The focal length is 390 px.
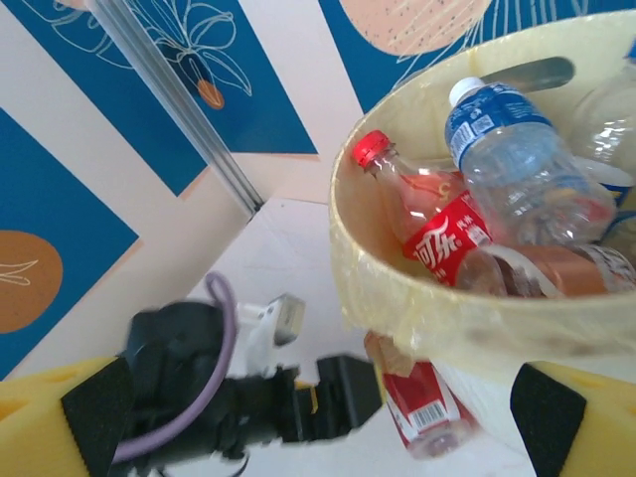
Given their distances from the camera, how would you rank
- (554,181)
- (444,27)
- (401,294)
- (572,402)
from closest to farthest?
(572,402) < (401,294) < (554,181) < (444,27)

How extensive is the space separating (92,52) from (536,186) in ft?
2.283

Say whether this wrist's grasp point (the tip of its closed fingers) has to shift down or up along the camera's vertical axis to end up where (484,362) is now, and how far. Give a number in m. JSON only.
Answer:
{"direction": "down", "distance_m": 0.032}

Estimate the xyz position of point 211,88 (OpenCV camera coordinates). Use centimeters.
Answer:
(-18.5, -26.3, 68.5)

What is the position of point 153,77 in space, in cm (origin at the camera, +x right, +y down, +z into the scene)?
(-29.3, -29.1, 69.9)

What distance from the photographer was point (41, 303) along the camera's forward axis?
632mm

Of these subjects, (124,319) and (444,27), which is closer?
(444,27)

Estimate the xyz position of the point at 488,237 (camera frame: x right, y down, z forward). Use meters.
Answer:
(0.114, -0.001, 0.257)

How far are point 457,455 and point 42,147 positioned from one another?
707 mm

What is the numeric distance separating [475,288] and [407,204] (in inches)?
3.47

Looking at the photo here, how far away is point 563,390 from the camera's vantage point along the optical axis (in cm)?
7.5

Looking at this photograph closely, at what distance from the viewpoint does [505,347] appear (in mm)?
189

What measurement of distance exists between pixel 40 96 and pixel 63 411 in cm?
68.8

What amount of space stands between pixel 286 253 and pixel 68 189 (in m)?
0.380

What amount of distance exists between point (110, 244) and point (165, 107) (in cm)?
27.6

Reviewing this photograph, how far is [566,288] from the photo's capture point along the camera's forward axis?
0.191 metres

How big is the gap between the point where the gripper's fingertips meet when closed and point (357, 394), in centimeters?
23.9

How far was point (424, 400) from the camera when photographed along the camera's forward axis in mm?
381

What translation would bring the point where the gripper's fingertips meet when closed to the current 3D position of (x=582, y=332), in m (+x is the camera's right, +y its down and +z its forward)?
(0.110, 0.006, 0.067)

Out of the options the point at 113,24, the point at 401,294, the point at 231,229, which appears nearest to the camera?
the point at 401,294

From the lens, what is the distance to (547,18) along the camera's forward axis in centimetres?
33.6

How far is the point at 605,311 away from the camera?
0.150 meters

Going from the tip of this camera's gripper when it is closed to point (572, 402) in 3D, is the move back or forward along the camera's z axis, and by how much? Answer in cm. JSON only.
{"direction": "back", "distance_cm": 2.1}

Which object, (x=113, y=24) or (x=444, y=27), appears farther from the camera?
(x=113, y=24)

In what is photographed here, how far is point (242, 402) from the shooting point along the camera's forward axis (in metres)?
0.307

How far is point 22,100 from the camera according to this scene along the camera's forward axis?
576 millimetres

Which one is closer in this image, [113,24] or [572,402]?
[572,402]
